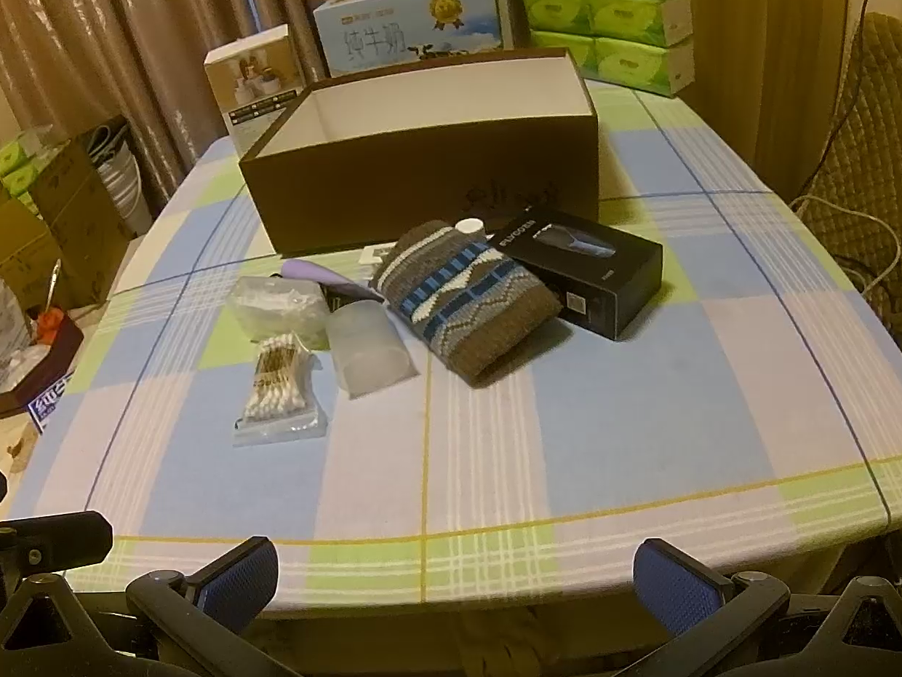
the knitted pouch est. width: 8.9 centimetres
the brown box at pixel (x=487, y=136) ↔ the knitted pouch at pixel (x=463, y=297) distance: 16.0 centimetres
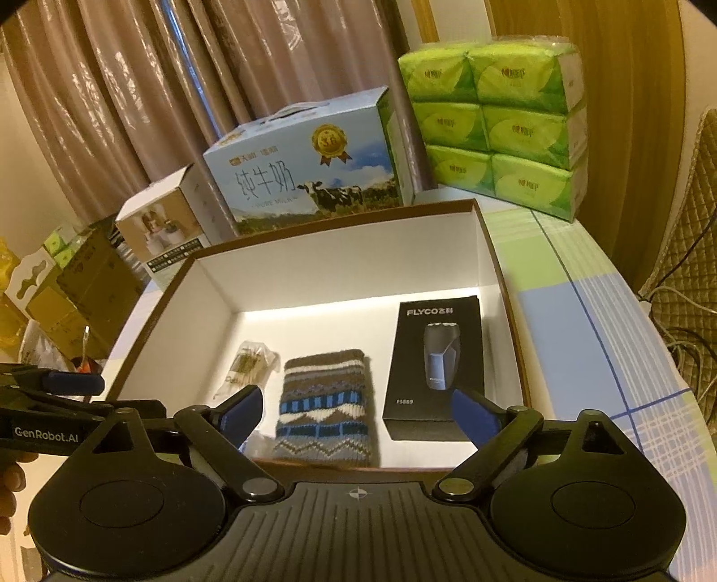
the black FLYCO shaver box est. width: 7.8 centimetres
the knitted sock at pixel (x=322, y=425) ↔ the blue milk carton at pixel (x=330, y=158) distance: 32.5 centimetres
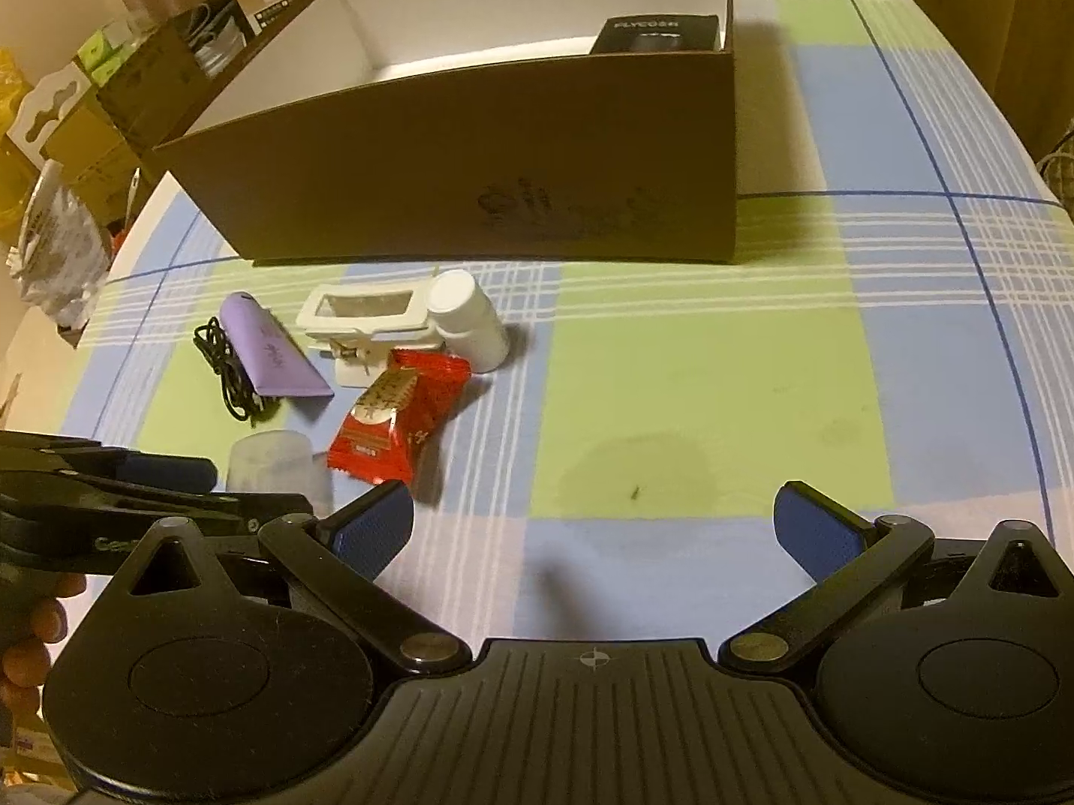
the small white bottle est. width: 2.7 centimetres
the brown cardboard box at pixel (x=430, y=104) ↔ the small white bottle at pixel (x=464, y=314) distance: 9.2 centimetres
